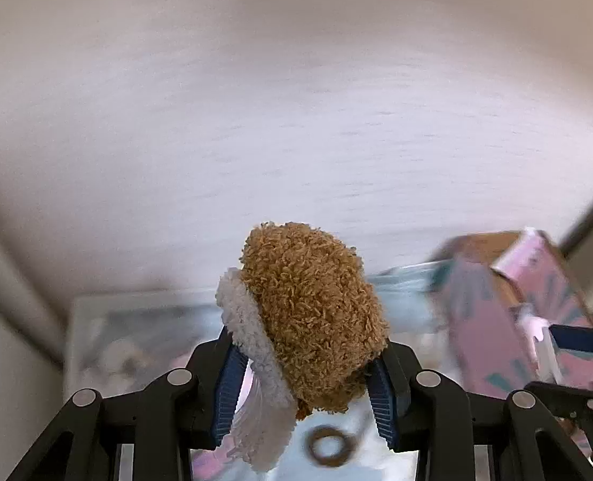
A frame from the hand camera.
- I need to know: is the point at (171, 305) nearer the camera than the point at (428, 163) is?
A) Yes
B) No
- B
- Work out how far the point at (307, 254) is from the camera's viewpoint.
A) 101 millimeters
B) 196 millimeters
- A
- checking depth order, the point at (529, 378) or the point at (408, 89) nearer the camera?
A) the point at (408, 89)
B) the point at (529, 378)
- A
